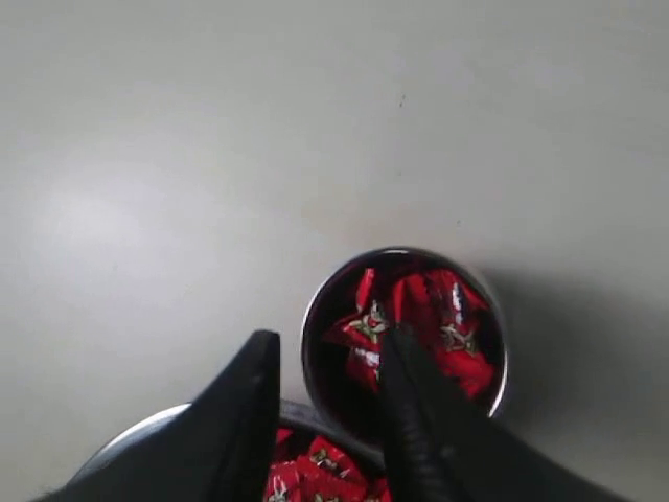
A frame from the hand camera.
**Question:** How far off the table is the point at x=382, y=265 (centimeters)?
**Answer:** It's 7.3cm up.

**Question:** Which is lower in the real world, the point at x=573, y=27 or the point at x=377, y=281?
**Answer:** The point at x=573, y=27 is lower.

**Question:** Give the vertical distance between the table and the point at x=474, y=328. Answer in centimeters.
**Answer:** It's 7.0cm up.

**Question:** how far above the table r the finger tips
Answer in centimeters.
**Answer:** The tips are 12.4cm up.

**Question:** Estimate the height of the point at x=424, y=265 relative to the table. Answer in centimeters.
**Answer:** Its height is 7.2cm.

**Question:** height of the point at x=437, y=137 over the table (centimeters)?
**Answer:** It's 0.0cm up.

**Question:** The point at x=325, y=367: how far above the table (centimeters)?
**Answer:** It's 6.9cm up.

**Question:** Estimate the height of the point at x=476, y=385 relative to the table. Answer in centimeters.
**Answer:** Its height is 6.9cm.

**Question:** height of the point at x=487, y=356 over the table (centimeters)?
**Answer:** It's 6.7cm up.

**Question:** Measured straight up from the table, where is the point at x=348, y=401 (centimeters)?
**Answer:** It's 6.6cm up.

